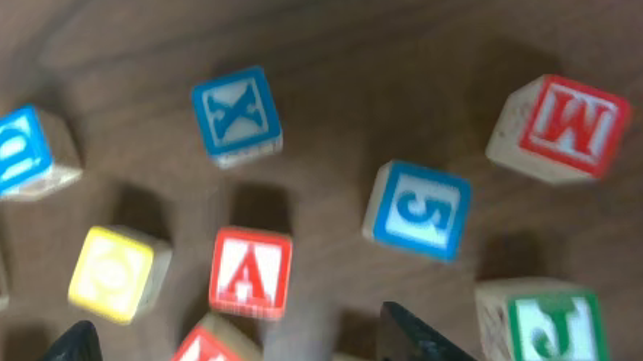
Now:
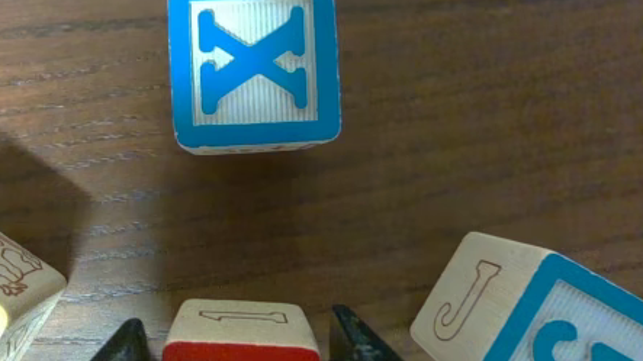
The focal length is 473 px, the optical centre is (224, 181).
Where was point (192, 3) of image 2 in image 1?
[202, 93]
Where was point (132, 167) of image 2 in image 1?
[193, 180]
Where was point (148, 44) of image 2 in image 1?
[187, 116]
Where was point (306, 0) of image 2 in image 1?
[252, 79]
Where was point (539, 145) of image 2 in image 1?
[406, 114]
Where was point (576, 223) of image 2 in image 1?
[439, 151]
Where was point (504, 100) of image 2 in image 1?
[380, 96]
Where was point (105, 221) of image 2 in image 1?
[185, 212]
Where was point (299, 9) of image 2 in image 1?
[250, 84]
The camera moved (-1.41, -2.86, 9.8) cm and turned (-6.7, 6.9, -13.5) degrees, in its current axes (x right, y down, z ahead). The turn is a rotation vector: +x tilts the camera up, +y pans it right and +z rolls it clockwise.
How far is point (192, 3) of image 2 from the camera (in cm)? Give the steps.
Same point in image 1: (202, 93)
Lens distortion: small
Corrected for the turn = (202, 93) rotated by (6.7, -6.9, 13.5) degrees = (172, 24)
Parallax in y = 24 − 3 = 21 px
Pixels from centre = 24 − 181 = -157 px
Depth = (focal length × move down − pixels from centre × move ahead) ÷ parallax = (473 × (-2.86) − (-157) × 9.8) ÷ 21 = (-1352.78 − (-1538.6)) ÷ 21 = 185.82 ÷ 21 = 8.8 cm
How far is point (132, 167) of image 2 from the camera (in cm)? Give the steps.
Same point in image 1: (193, 180)
Lens distortion: small
Corrected for the turn = (193, 180) rotated by (6.7, -6.9, 13.5) degrees = (143, 110)
Parallax in y = 110 − 167 = -57 px
Pixels from centre = 110 − 181 = -71 px
Depth = (focal length × move down − pixels from centre × move ahead) ÷ parallax = (473 × (-2.86) − (-71) × 9.8) ÷ (-57) = (-1352.78 − (-695.8)) ÷ (-57) = -656.98 ÷ (-57) = 11.5 cm
